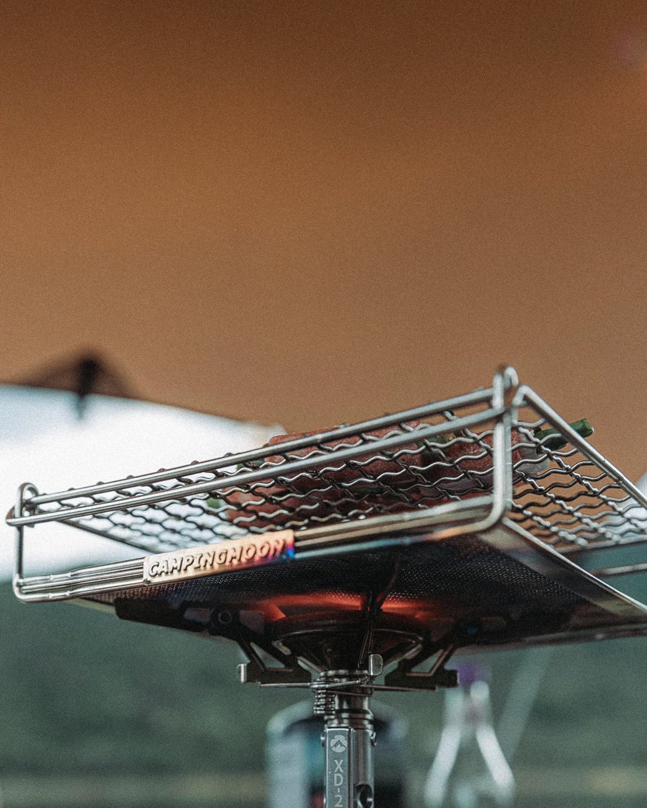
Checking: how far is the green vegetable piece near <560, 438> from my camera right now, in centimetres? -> 66.3
